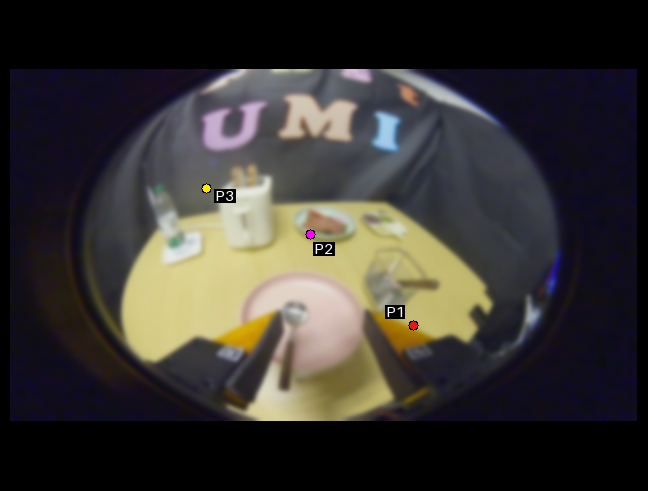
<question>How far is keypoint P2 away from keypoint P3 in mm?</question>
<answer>Somewhere around 589 mm.</answer>
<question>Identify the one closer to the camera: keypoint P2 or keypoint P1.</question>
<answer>The closer one is keypoint P1.</answer>
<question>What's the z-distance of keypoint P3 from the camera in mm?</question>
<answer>I'd say 528 mm.</answer>
